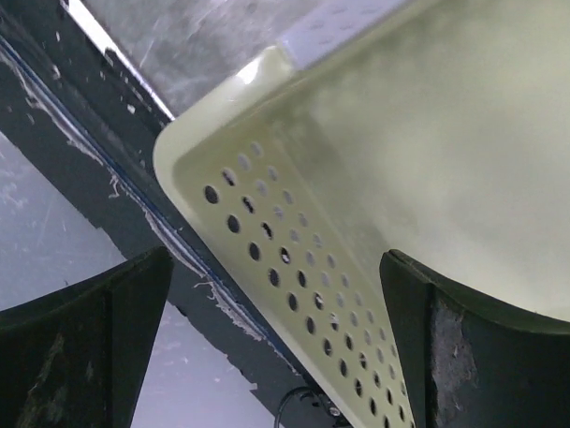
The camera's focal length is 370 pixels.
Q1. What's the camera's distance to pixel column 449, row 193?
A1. Around 0.190 m.

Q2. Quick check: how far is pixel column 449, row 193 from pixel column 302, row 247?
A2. Around 0.082 m.

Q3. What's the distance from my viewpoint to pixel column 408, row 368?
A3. Its depth is about 0.117 m.

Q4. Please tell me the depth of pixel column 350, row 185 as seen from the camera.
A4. Roughly 0.204 m.

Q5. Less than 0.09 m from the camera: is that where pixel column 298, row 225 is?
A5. no

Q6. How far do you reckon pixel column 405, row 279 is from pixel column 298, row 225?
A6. About 0.083 m apart.

